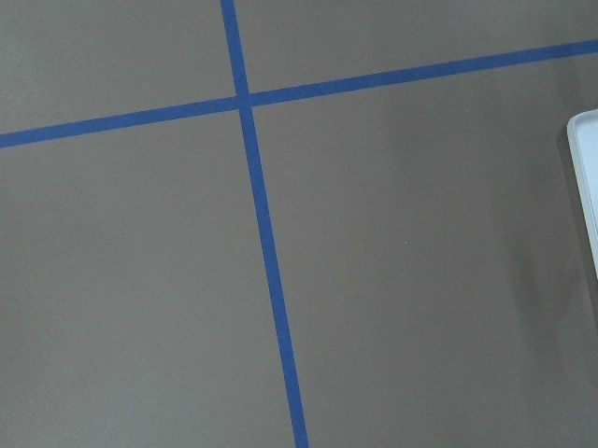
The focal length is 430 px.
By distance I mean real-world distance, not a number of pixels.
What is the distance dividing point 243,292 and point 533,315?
0.225 metres

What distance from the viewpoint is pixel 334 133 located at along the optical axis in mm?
330

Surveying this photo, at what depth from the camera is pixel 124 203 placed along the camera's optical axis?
0.325 m

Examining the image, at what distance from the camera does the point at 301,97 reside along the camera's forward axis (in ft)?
1.080

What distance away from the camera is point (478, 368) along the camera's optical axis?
1.098 feet

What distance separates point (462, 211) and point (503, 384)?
0.451ft

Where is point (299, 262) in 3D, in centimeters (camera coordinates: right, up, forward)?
(0.0, -2.7, 33.0)

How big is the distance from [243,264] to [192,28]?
0.596 feet

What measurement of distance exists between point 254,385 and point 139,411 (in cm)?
8.8

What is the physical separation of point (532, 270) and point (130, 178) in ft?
1.030

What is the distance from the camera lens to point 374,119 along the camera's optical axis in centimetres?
33.1

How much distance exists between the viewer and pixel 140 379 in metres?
0.326

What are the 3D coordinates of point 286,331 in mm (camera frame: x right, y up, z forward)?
(-10, -80, 330)

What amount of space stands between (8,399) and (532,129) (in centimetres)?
44.7

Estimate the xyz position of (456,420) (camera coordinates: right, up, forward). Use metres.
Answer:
(0.121, -0.150, 0.334)

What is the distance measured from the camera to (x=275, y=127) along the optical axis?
328 mm

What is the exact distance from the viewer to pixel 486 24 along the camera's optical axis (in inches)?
13.11

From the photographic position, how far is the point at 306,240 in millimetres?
330
